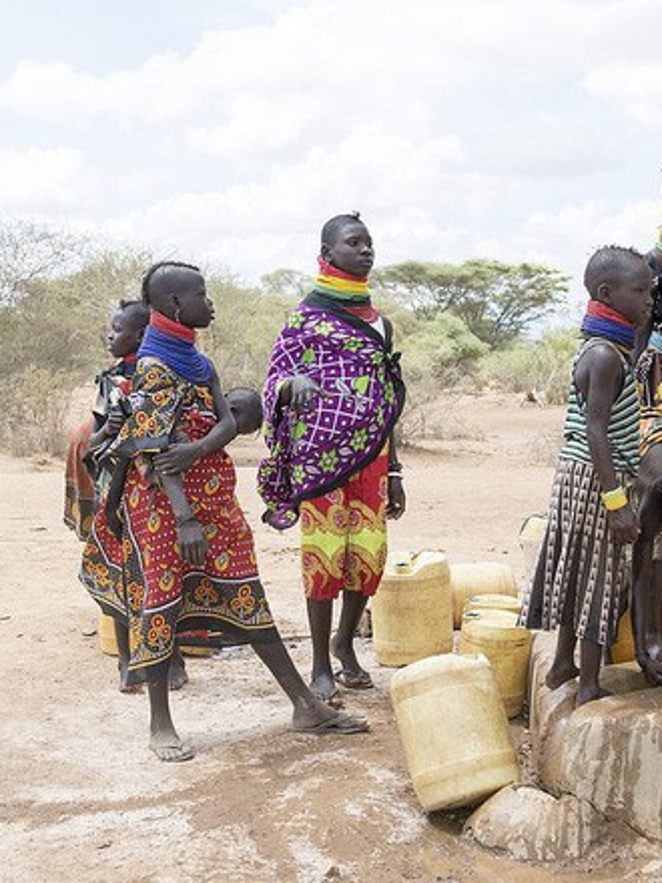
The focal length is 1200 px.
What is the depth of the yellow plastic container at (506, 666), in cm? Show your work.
Edges: (464, 615), (526, 702)
Real size ≈ 39.4 cm
Size in the image = sqrt((526 - 464)^2 + (702 - 615)^2) = 107 px
Depth = focal length * real size / size in the image = 1200 * 39.4 / 107 = 441.9 cm
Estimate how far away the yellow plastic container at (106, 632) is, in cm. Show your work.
Edges: (103, 614), (109, 656)
Real size ≈ 19.9 cm
Size in the image = sqrt((109 - 103)^2 + (656 - 614)^2) = 42 px
Depth = focal length * real size / size in the image = 1200 * 19.9 / 42 = 568.6 cm
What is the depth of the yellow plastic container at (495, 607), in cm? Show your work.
Edges: (462, 609), (521, 603)
Real size ≈ 24.6 cm
Size in the image = sqrt((521 - 462)^2 + (609 - 603)^2) = 59 px
Depth = focal length * real size / size in the image = 1200 * 24.6 / 59 = 500.3 cm
